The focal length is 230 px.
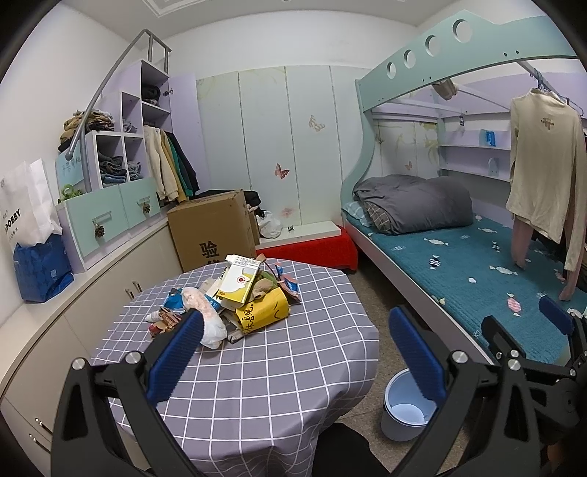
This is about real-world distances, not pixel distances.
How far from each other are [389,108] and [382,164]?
0.542 metres

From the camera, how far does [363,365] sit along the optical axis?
0.952 feet

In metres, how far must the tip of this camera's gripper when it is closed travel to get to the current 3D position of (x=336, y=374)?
0.206

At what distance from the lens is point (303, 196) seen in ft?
6.301

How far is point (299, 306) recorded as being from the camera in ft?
1.402

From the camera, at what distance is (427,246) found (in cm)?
117.5

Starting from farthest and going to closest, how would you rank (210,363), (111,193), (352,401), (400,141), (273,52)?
(400,141), (273,52), (111,193), (210,363), (352,401)

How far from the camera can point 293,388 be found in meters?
0.254

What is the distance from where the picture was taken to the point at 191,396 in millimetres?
240

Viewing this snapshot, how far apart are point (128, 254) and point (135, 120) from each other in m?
0.906

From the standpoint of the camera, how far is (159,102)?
1.372 meters

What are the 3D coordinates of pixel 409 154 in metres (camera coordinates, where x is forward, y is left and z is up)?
(1.841, -1.087, 0.862)

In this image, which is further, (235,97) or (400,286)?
(235,97)

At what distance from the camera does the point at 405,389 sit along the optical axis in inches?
26.76

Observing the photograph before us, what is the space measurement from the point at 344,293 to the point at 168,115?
1926mm

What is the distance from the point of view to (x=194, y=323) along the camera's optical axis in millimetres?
98

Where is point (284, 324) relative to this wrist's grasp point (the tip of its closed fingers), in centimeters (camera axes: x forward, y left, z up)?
(25.3, 1.9, -10.7)

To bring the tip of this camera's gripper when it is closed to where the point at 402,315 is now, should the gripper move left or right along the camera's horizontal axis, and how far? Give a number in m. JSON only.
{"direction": "right", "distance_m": 0.052}

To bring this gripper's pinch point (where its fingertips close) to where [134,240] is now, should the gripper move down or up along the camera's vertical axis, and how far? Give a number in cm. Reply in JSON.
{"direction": "up", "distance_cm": 5.4}

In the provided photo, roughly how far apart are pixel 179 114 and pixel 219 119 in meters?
0.352

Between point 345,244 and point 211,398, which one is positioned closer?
point 211,398

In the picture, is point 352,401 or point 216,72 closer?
point 352,401

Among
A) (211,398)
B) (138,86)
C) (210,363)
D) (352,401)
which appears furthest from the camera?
(138,86)

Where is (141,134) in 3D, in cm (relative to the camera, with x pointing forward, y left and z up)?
(104.9, 97.2, 69.3)

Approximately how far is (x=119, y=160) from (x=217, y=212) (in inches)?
25.56

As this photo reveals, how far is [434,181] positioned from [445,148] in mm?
761

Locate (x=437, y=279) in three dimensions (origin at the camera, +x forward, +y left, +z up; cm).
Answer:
(86.1, -63.4, -15.6)
